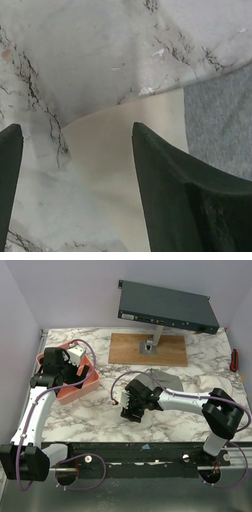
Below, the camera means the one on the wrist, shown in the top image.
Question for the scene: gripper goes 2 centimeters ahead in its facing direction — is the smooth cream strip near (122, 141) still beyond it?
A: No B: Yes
A
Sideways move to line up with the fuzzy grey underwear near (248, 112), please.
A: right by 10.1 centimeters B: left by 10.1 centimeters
A
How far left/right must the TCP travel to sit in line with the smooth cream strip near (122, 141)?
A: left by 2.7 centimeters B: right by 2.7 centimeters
B
